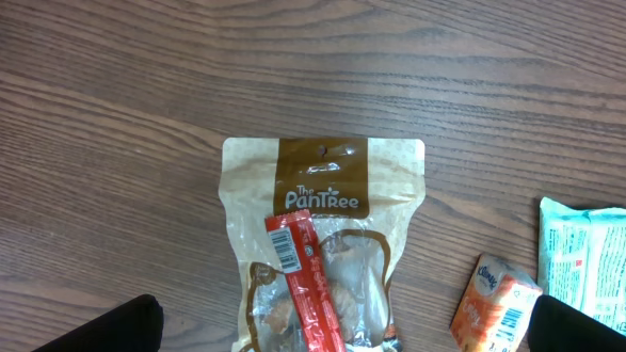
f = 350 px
> Which side edge of the image is the snack pouch at x=593, y=241 not nearer to than the orange packet at x=490, y=324, left or right?
left
> To place a cup beside the orange packet at x=490, y=324 on the side away from the snack pouch at x=593, y=241, should it go right or left of the orange packet at x=490, y=324 in the image?
left
